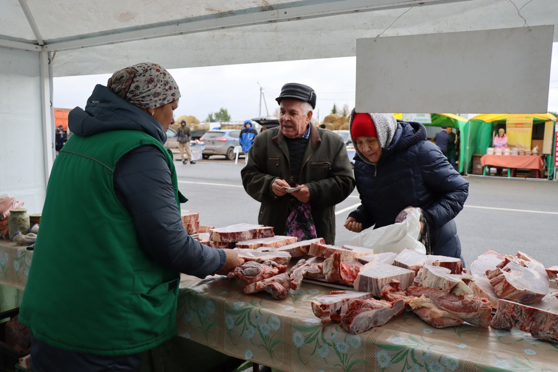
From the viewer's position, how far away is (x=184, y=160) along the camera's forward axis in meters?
18.4

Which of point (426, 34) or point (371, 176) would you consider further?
point (371, 176)

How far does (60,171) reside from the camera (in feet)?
4.97

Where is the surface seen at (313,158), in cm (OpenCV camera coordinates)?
(26, -20, 307)

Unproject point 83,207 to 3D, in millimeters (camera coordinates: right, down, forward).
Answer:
(-667, 74, 1420)

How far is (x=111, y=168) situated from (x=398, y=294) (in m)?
1.15

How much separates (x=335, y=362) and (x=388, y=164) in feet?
5.05

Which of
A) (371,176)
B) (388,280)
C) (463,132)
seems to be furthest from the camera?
(463,132)

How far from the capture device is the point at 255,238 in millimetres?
2367

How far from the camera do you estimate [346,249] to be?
81.0 inches

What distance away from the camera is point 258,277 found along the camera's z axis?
175 centimetres

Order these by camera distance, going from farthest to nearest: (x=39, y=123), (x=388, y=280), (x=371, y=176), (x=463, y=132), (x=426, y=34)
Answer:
(x=463, y=132)
(x=39, y=123)
(x=371, y=176)
(x=426, y=34)
(x=388, y=280)

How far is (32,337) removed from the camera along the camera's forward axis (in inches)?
61.9

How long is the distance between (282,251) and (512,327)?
104cm

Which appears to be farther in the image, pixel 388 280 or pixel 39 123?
pixel 39 123

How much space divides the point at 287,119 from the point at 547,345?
2.09 meters

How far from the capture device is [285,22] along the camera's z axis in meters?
2.79

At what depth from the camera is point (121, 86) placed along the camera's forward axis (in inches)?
60.7

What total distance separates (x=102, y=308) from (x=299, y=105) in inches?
77.7

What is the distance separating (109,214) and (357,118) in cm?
168

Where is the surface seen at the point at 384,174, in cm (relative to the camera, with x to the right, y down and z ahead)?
(68, -7, 267)

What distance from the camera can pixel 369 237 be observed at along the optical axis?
2426mm

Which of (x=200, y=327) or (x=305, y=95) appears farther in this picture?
(x=305, y=95)
